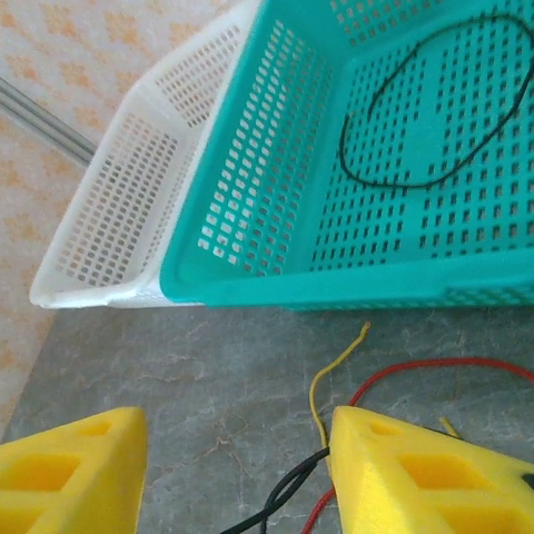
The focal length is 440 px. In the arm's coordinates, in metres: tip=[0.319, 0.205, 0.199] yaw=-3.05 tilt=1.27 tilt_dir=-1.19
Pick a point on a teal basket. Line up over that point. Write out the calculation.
Teal basket: pixel (279, 228)
Where the gripper would land: (514, 531)
Gap right in the picture ≈ -0.088 m
Gap up in the picture ≈ 0.224 m
Picture right, in the arm's axes = (cos(yaw), sin(yaw)) = (cos(-3.05), sin(-3.05)) = (-0.996, -0.091)
Picture up, in the arm's axes = (-sin(yaw), cos(yaw)) = (0.091, -0.996)
Move = gap right × picture right + gap up × picture up = -0.088 × (-0.996, -0.091) + 0.224 × (0.091, -0.996) = (0.108, -0.215) m
Target = tip + move = (0.319, 0.205) + (0.108, -0.215) = (0.427, -0.010) m
Length of the move = √(0.108² + (-0.215)²) = 0.241 m
Lined up before moving (within 0.02 m)? 0.241 ≥ 0.02, so no
